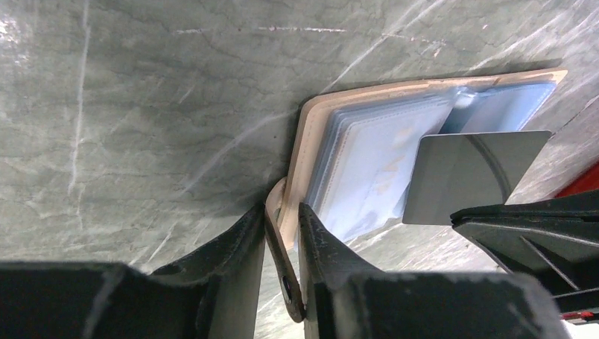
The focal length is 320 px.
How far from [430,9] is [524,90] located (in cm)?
8.3

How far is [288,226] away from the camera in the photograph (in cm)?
15.7

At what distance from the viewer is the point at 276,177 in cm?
13.9

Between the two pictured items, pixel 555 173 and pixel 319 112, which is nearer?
pixel 319 112

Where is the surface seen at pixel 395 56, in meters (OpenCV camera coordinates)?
(0.035, -0.041, 0.119)

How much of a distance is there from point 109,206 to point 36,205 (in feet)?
0.066

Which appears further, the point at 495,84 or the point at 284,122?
the point at 495,84

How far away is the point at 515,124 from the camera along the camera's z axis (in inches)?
7.12

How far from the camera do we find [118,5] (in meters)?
0.070

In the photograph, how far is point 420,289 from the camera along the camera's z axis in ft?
0.106

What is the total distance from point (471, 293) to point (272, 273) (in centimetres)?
18.9

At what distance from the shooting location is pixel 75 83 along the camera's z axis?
0.077 m

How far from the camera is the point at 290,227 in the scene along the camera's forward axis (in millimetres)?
159

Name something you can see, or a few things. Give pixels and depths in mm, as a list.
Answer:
- open card holder [304,147]: 122 mm

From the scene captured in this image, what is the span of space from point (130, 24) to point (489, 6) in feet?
0.408

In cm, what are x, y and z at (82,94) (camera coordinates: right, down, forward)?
(-5.5, -1.9, 7.9)

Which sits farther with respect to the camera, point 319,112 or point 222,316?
point 319,112

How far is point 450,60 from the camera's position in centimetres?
13.4
